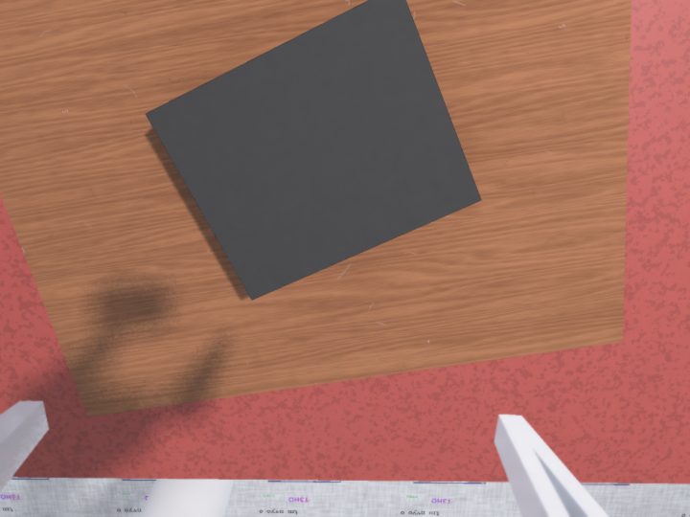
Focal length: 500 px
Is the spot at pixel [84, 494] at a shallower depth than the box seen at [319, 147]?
no
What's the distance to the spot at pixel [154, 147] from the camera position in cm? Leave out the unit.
40.1
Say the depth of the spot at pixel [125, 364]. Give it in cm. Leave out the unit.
46.6
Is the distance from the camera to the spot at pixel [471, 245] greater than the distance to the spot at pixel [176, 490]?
no
